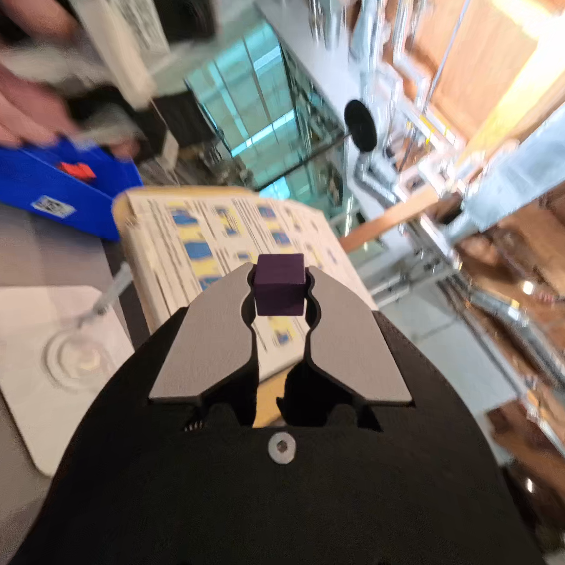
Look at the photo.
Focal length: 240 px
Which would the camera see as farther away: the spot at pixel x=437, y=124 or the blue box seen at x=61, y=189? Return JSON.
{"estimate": "spot at pixel x=437, y=124"}

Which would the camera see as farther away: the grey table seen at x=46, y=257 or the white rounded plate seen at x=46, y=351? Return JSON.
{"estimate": "grey table"}

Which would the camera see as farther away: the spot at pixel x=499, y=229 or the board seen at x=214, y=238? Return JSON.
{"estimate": "spot at pixel x=499, y=229"}

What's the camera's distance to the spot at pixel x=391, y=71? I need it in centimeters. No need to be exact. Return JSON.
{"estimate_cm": 257}

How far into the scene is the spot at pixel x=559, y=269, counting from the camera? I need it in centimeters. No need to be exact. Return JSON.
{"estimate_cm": 226}

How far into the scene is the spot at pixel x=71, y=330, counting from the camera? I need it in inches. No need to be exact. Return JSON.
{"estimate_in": 13}

